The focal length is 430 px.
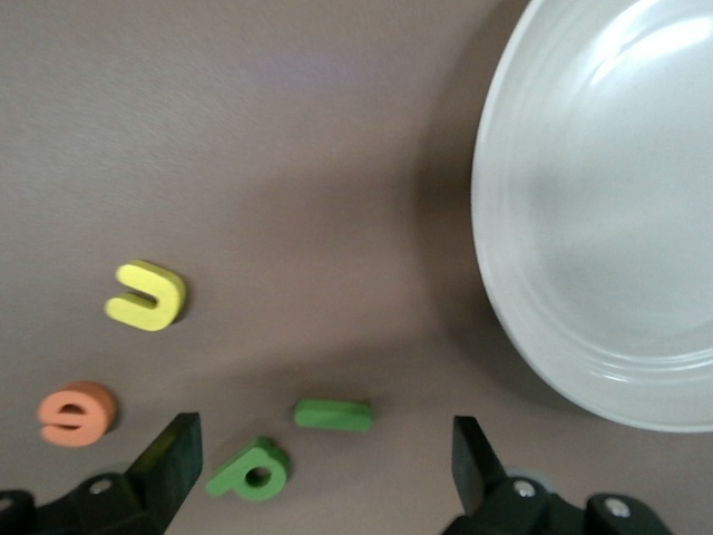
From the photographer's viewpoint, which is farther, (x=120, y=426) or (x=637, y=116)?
(x=120, y=426)

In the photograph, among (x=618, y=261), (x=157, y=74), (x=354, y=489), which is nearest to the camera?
(x=157, y=74)

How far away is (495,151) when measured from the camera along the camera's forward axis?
0.14m

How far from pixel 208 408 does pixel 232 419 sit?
1.1 cm

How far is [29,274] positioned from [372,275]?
0.13 m

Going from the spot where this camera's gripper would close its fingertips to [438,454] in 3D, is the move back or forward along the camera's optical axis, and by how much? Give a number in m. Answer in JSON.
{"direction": "forward", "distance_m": 0.033}

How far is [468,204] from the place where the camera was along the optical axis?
0.17 metres

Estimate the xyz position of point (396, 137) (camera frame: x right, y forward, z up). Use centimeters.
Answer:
(1.4, 16.0, 4.9)

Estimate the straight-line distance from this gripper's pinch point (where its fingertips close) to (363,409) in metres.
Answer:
0.03

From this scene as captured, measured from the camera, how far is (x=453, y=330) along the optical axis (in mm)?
181

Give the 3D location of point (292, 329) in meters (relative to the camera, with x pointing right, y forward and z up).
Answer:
(-0.027, 0.176, -0.025)

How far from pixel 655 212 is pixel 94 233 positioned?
0.717 ft

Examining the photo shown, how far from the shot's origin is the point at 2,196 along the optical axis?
156 millimetres

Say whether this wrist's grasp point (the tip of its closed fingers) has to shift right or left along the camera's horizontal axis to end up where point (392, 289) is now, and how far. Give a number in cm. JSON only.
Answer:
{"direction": "right", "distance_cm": 2.4}

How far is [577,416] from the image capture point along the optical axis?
19.7 centimetres

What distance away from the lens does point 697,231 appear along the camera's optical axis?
0.17 meters

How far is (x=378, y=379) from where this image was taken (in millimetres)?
185

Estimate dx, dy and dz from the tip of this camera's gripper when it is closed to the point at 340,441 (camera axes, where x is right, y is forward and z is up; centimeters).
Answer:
(0.2, 2.7, -1.7)

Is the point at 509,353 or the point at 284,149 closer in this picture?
the point at 284,149

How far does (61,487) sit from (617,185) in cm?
26.5

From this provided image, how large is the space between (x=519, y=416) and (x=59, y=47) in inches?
9.07

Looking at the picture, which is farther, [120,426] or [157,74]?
[120,426]

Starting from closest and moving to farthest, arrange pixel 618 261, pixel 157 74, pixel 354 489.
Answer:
pixel 157 74 < pixel 618 261 < pixel 354 489

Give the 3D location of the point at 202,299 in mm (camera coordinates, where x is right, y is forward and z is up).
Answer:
(-62, 171, -12)

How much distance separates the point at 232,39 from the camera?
148mm

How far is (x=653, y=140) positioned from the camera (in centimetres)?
16.3

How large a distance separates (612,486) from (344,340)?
153mm
